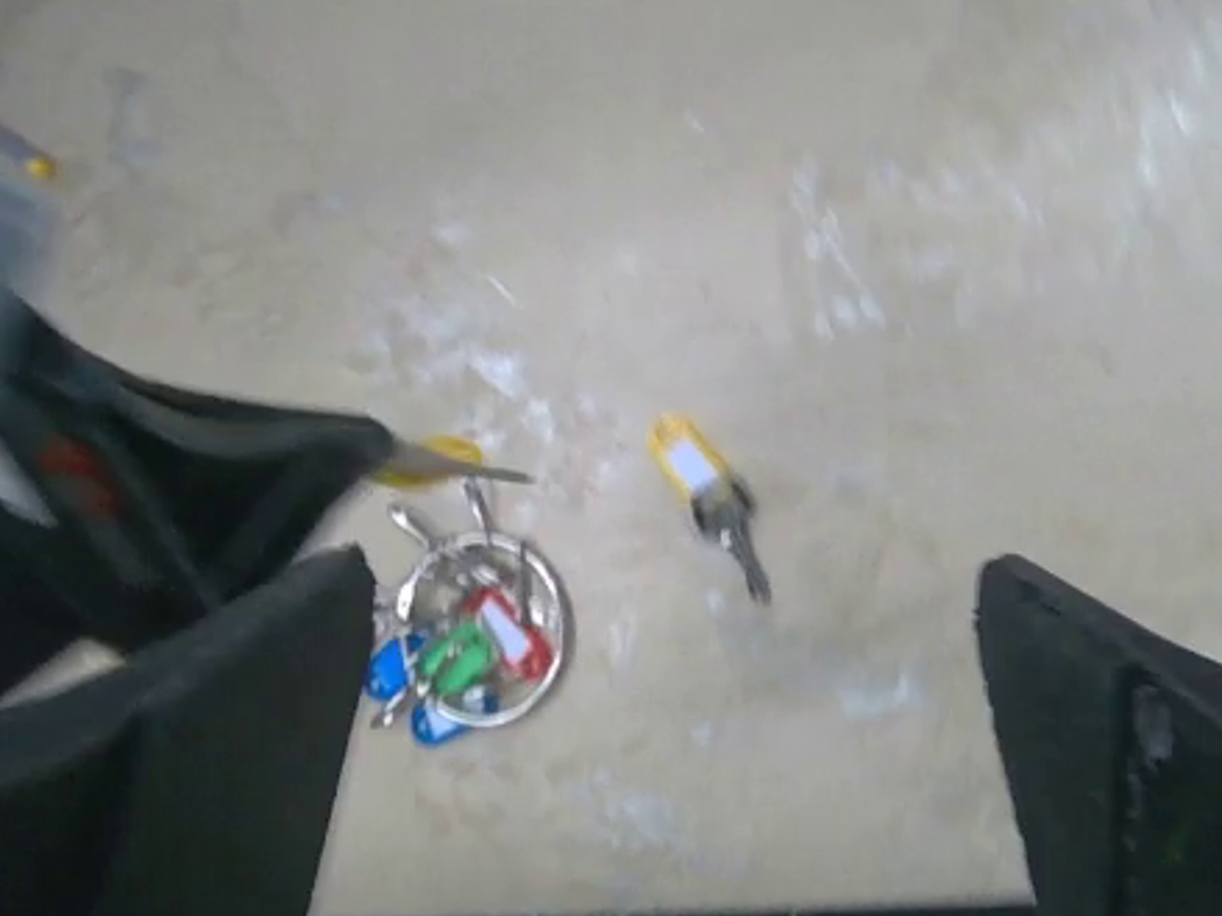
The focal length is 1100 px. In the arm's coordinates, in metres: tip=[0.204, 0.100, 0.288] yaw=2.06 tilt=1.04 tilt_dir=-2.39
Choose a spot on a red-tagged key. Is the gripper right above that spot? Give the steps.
Red-tagged key: at (527, 652)
Where the gripper would land: (988, 572)
Gap right in the picture: about -0.197 m
Gap up in the picture: about -0.036 m
Picture right, in the arm's axes = (cos(yaw), sin(yaw)) = (cos(2.06), sin(2.06)) = (-0.470, 0.883)
Picture up, in the arm's axes = (-sin(yaw), cos(yaw)) = (-0.883, -0.470)
Move = gap right * picture right + gap up * picture up = -0.197 * (-0.470, 0.883) + (-0.036) * (-0.883, -0.470) = (0.124, -0.157) m
Goal = tip + move = (0.204, 0.100) + (0.124, -0.157) = (0.328, -0.057) m
Length of the move = sqrt(0.124^2 + (-0.157)^2) = 0.200 m
Lined up (within 0.02 m)? 0.200 >= 0.02, so no
